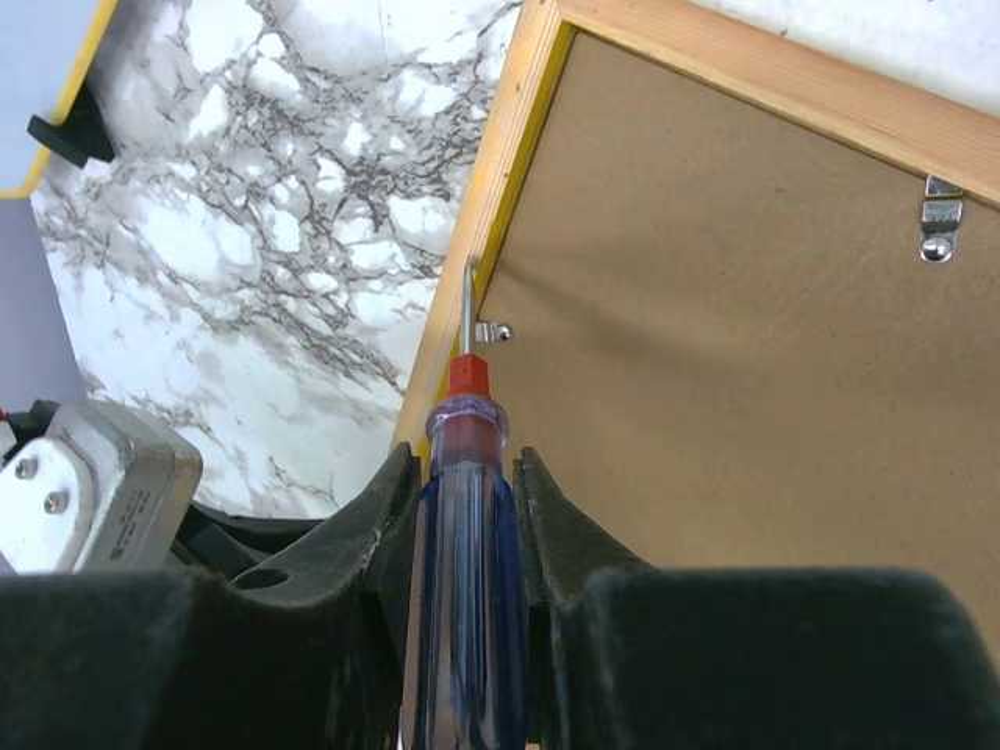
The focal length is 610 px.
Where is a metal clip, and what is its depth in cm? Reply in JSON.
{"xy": [942, 199], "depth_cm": 14.7}
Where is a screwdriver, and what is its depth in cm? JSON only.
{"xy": [466, 632], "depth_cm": 9.5}
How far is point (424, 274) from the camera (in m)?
0.260
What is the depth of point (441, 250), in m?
0.250
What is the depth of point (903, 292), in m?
0.158
